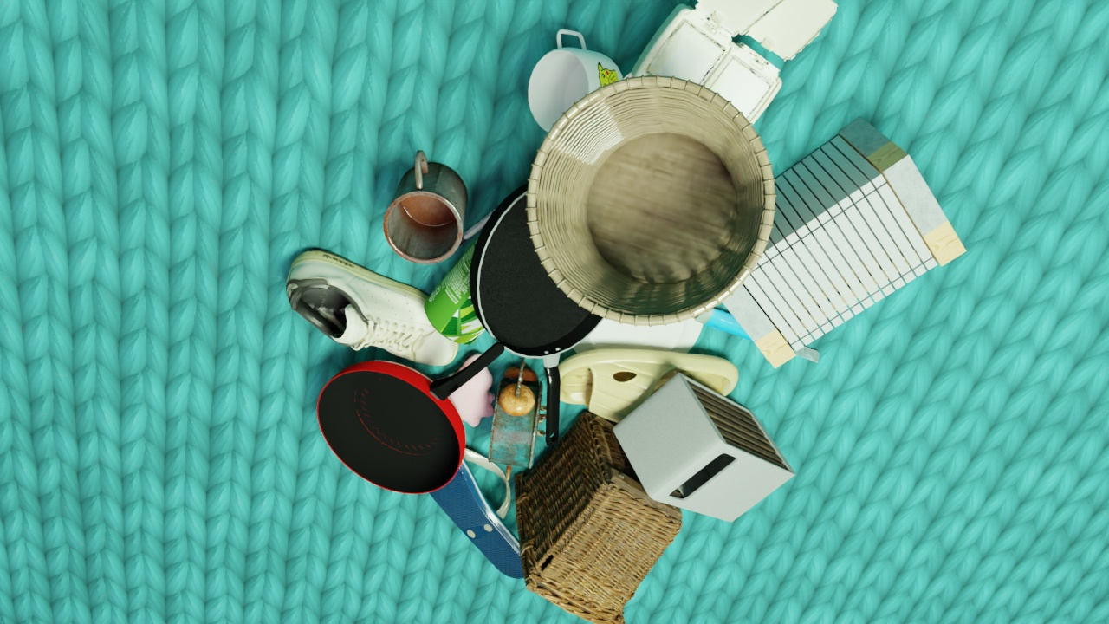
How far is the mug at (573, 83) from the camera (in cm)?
87.5
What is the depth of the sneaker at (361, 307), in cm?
101.5
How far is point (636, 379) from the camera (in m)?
1.039
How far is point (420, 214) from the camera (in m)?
0.885
